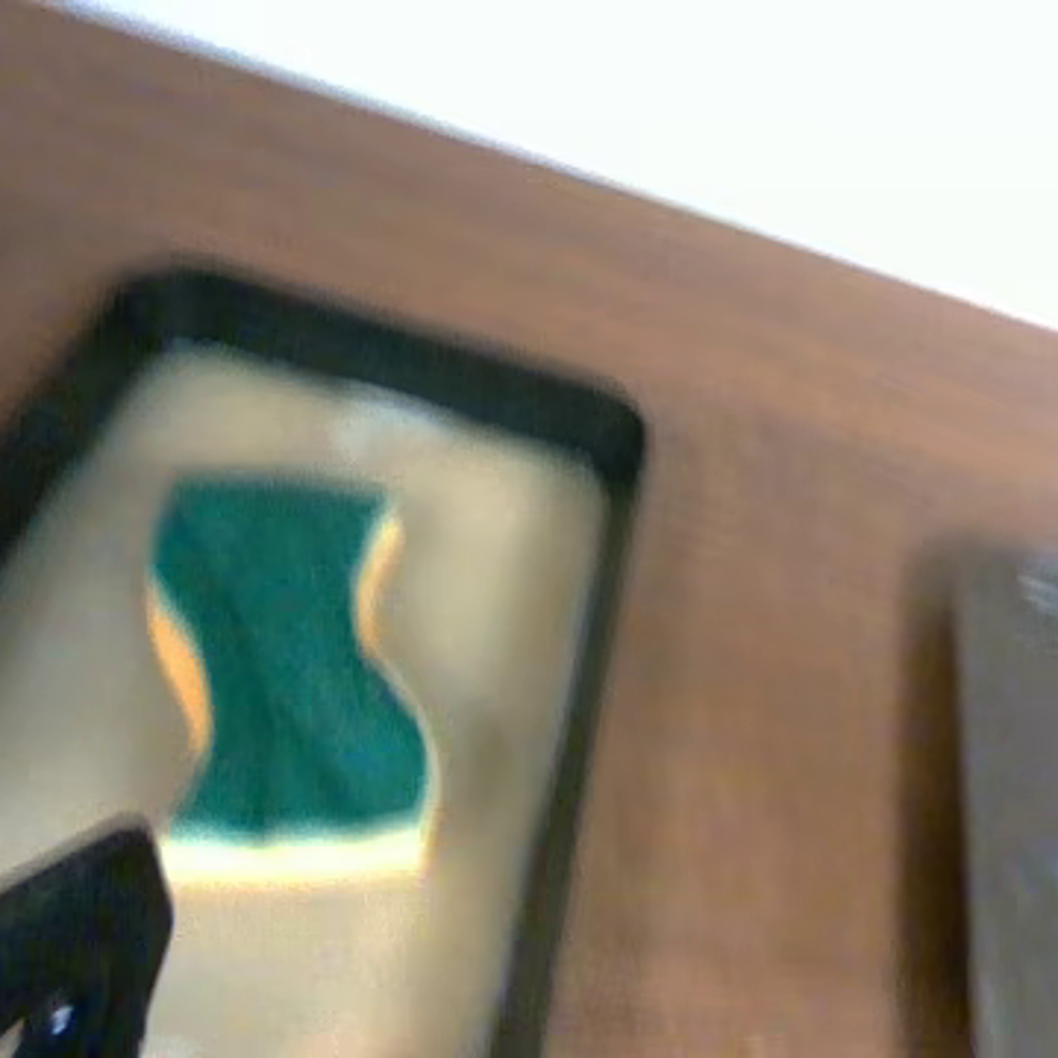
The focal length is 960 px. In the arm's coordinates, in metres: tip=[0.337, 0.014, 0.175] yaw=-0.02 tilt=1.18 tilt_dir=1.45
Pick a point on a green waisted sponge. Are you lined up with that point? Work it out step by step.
Green waisted sponge: at (304, 809)
Spot straight below the gripper: below the image
Error right in the image ≈ -0.046 m
Error up in the image ≈ 0.064 m
Image right, in the arm's axes = (cos(yaw), sin(yaw)) = (cos(-0.02), sin(-0.02)) = (1.000, -0.020)
Image up, in the arm's axes = (-sin(yaw), cos(yaw)) = (0.020, 1.000)
Move = error right × image right + error up × image up = -0.046 × (1.000, -0.020) + 0.064 × (0.020, 1.000) = (-0.045, 0.065) m
Target = tip + move = (0.337, 0.014) + (-0.045, 0.065) = (0.292, 0.079) m
Distance to move = √((-0.045)² + 0.065²) = 0.079 m
Lined up (within 0.02 m)? 0.079 ≥ 0.02, so no
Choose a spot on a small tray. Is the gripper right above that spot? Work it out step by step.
Small tray: at (180, 307)
Spot straight below the gripper: below the image
Error right in the image ≈ -0.133 m
Error up in the image ≈ 0.247 m
Image right, in the arm's axes = (cos(yaw), sin(yaw)) = (cos(-0.02), sin(-0.02)) = (1.000, -0.020)
Image up, in the arm's axes = (-sin(yaw), cos(yaw)) = (0.020, 1.000)
Move = error right × image right + error up × image up = -0.133 × (1.000, -0.020) + 0.247 × (0.020, 1.000) = (-0.128, 0.250) m
Target = tip + move = (0.337, 0.014) + (-0.128, 0.250) = (0.209, 0.264) m
Distance to move = √((-0.128)² + 0.250²) = 0.281 m
Lined up (within 0.02 m)? 0.281 ≥ 0.02, so no
